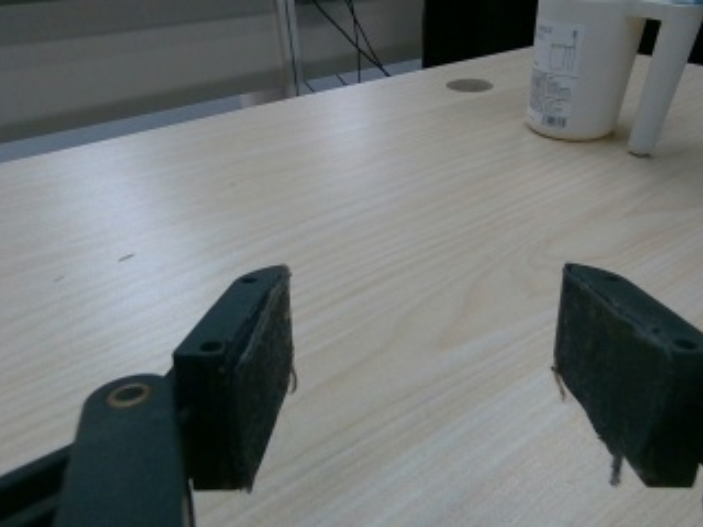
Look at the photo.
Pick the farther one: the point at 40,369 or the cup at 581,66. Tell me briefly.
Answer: The cup at 581,66 is farther.
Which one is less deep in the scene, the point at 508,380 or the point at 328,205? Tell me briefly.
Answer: Going with the point at 508,380.
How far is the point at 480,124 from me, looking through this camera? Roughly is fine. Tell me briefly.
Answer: That's 392 mm.
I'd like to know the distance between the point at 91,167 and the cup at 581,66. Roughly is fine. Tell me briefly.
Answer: It's about 355 mm.
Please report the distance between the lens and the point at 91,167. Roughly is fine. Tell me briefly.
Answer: About 359 mm from the camera.
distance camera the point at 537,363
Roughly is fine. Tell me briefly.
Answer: Maybe 178 mm.
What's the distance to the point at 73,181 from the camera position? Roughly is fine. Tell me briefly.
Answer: 341 mm from the camera.
